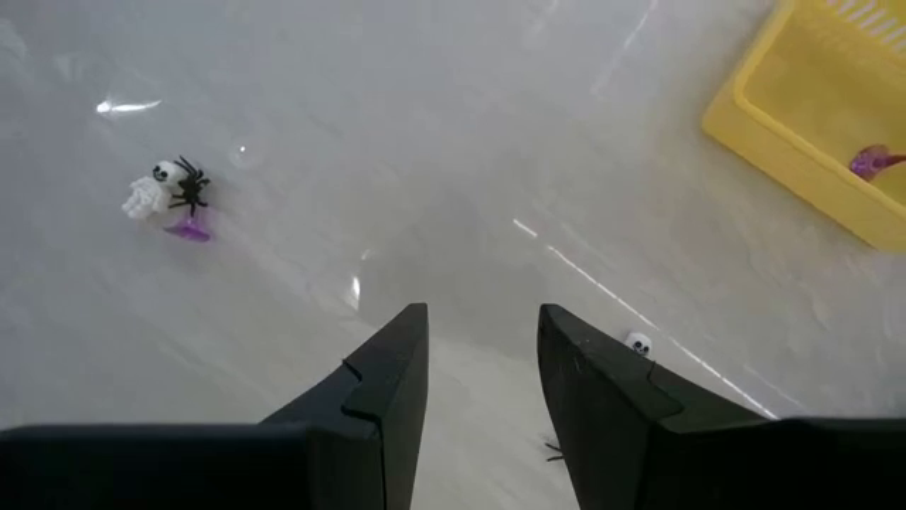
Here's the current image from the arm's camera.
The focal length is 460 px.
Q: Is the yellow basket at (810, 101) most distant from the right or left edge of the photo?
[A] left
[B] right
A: A
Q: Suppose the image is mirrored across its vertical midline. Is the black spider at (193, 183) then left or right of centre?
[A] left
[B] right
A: B
